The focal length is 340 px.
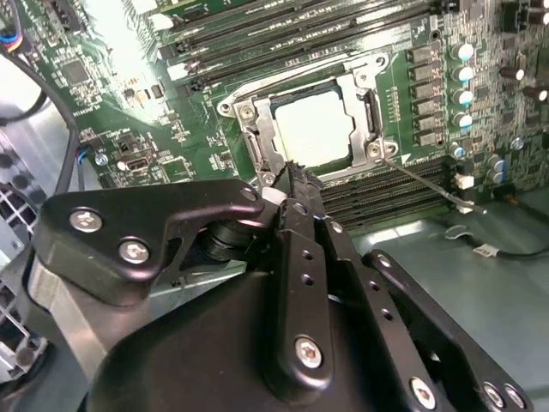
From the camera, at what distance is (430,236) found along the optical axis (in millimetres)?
242

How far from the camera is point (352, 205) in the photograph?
24.1 centimetres

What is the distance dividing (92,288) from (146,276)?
0.035ft

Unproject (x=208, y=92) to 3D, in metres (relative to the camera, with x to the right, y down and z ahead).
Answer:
(-0.038, -0.066, 0.201)

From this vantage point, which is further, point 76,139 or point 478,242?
point 478,242

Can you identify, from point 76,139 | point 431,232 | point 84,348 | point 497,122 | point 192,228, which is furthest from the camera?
point 431,232

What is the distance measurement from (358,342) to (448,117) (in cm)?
18.2

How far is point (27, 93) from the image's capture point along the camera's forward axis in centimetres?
20.7

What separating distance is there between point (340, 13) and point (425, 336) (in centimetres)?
16.2

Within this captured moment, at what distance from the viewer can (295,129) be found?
20.5cm

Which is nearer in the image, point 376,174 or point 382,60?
point 382,60

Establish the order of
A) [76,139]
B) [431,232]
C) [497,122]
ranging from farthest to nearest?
[431,232] → [497,122] → [76,139]

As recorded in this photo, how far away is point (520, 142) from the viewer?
220 mm

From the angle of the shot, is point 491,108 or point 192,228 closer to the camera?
point 192,228

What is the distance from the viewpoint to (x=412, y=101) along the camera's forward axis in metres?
0.206

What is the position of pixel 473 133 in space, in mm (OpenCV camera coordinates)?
(130, -46, 219)

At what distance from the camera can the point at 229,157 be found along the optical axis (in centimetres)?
22.1

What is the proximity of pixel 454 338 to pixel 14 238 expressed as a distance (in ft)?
0.839

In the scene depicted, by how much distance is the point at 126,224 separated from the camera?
74 mm

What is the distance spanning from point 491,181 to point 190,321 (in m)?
0.245

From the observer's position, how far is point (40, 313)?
0.243 feet

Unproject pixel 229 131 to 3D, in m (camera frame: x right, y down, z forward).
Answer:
(-0.027, -0.045, 0.213)

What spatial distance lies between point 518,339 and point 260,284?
0.511 ft
